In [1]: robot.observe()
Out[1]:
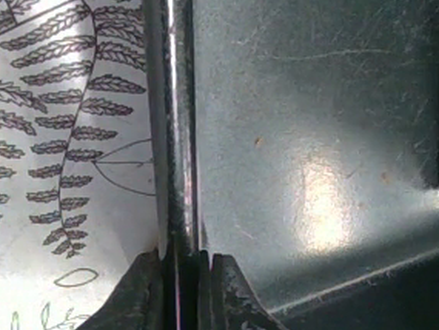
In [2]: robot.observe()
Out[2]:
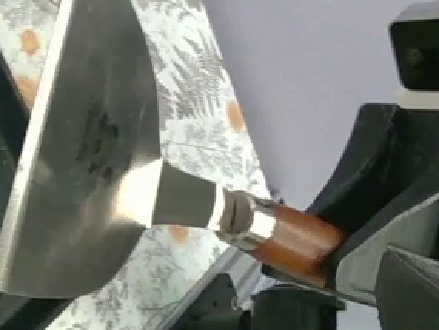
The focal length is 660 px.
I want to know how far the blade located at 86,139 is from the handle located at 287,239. 0.106 m
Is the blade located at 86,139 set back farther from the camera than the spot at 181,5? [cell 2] no
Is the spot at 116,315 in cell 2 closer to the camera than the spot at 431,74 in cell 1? no
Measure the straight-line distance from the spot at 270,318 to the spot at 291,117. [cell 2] 0.362 m
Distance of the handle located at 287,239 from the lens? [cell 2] 0.238 m
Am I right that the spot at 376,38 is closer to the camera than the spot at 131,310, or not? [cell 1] no
